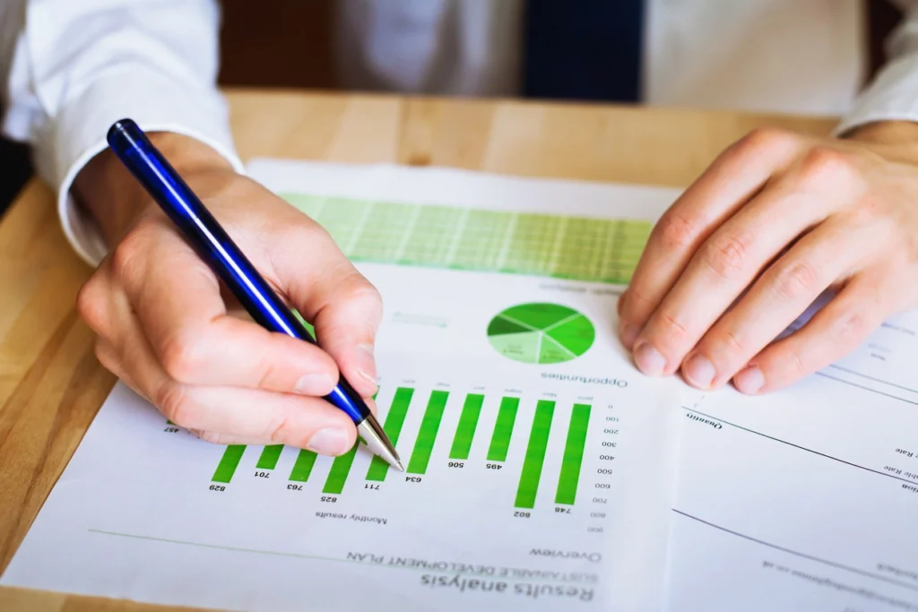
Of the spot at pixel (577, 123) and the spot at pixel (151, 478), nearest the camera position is the spot at pixel (151, 478).
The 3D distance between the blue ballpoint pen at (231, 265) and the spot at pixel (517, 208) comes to 16.0 cm.
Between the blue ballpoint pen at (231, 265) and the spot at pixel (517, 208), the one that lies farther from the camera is the spot at pixel (517, 208).
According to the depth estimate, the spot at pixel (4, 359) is 46.9 cm from the camera.
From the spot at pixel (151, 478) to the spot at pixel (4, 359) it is 8.6 cm.
